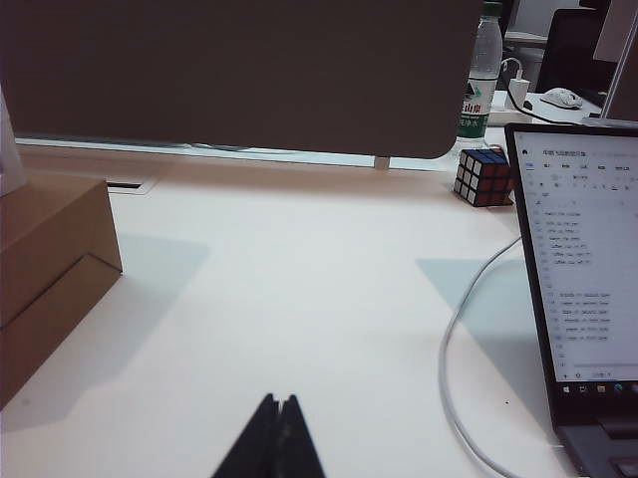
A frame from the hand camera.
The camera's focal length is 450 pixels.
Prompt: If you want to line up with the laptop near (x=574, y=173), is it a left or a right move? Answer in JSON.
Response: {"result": "right"}

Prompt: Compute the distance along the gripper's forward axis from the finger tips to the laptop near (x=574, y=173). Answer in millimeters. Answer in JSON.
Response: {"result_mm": 261}

